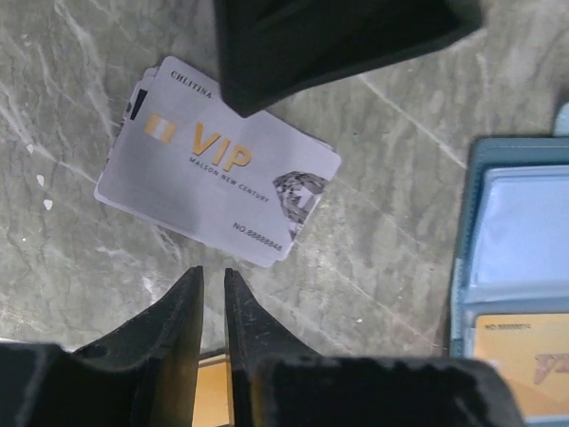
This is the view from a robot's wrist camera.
To put the orange-gold card at (555, 353) at the image centre by sliding the object itself, should it move right or left?
left
Suppose the orange-gold card at (555, 353) were carried across to the other side of the gripper. Would the gripper then be to the left of it, as the camera sees it?
no
